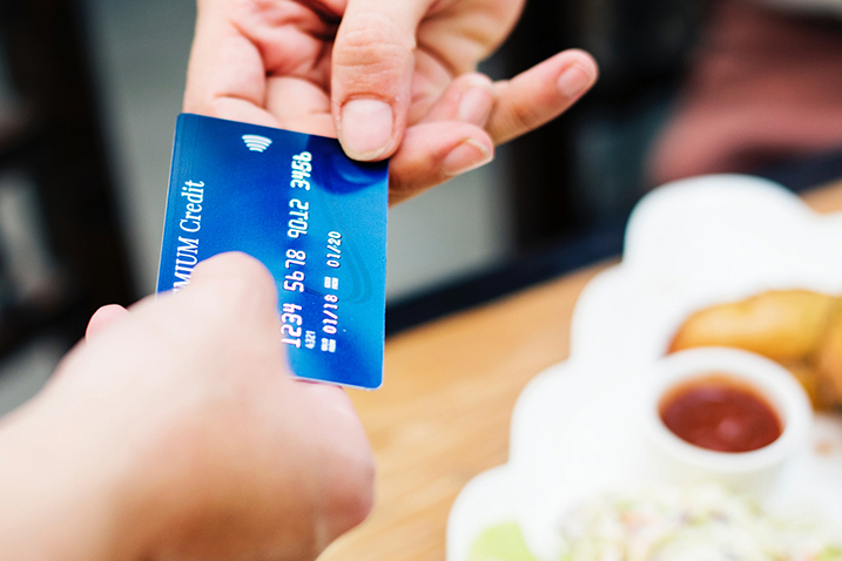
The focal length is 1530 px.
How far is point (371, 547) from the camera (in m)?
0.514
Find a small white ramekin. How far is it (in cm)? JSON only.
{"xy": [713, 460], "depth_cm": 51.0}
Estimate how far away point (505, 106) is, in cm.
48.7
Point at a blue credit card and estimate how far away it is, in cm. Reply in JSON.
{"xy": [287, 236], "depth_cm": 43.3}
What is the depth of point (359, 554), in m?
0.512
